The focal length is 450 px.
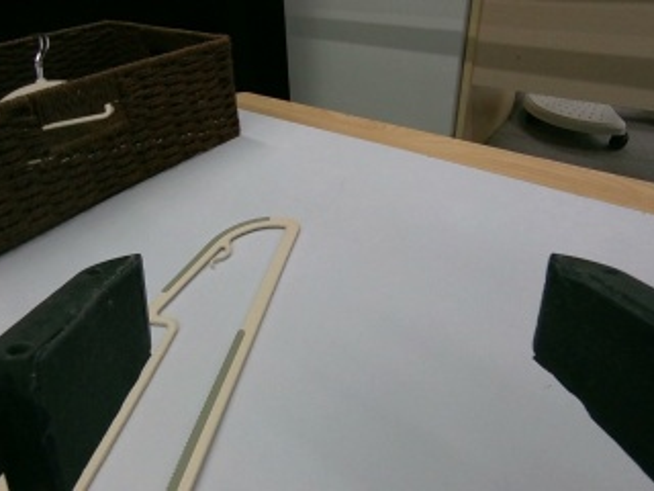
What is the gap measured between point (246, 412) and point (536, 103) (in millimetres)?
1862

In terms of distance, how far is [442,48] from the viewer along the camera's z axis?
141.0 centimetres

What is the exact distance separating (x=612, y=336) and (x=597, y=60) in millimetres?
1428

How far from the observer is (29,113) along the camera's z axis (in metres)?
0.362

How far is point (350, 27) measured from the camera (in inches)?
59.74

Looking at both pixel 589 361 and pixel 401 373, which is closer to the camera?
pixel 589 361

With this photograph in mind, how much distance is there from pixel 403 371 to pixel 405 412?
0.027 metres

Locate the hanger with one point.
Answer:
(260, 301)

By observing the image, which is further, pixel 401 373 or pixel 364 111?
pixel 364 111

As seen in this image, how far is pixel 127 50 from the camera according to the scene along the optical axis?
0.616 metres

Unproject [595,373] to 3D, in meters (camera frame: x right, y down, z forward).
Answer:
(0.049, 0.023, 0.084)

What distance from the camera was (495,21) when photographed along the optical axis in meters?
1.321

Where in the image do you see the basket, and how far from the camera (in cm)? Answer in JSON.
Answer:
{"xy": [23, 172], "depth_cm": 37.4}

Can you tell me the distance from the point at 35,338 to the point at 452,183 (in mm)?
422

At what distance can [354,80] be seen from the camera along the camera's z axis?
1.619m

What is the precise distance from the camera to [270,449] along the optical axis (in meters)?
0.239

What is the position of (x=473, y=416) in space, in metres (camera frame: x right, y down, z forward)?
(0.080, 0.094, 0.250)

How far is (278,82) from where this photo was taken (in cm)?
155.9

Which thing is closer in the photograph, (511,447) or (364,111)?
(511,447)
